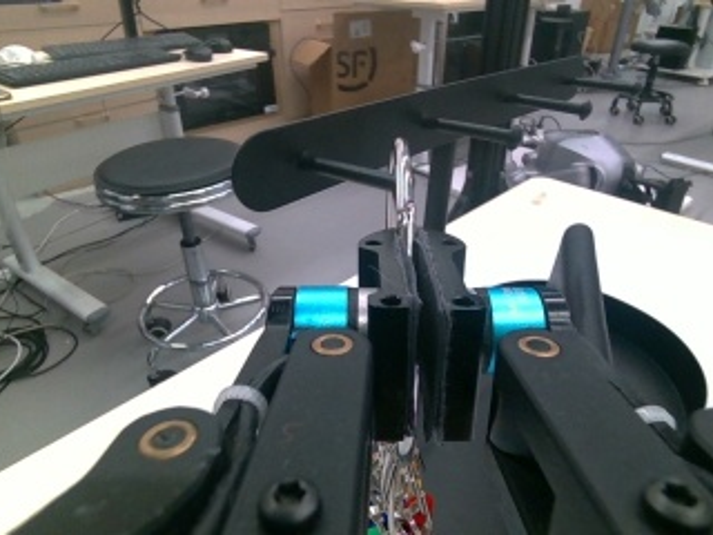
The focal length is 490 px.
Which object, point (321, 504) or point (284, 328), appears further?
point (284, 328)

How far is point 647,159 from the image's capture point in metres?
2.40

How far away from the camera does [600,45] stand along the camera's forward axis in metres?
4.14

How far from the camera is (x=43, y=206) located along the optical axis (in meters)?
2.04

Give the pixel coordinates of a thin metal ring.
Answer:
(402,186)

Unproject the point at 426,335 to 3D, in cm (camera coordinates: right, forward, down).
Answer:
(1.3, 9.2, 1.3)

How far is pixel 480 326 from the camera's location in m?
0.08

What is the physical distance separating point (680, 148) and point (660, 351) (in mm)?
2769

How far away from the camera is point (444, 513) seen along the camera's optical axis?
0.25 meters

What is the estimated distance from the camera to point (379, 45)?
2.40 m

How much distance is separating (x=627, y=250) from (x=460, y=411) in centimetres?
45.4

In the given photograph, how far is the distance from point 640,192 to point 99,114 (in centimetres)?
192.4

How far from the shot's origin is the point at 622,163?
5.838 feet

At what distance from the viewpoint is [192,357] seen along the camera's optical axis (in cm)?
124.1

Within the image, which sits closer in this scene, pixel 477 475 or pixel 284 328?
pixel 284 328

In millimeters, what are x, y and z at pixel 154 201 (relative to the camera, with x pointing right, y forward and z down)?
(-381, 918, -124)

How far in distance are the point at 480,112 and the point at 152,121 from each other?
64.44 inches

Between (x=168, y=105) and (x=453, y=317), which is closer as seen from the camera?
(x=453, y=317)
